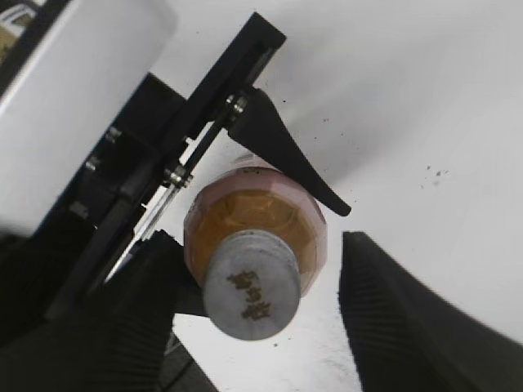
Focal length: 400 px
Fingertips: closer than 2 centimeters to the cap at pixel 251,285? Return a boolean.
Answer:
true
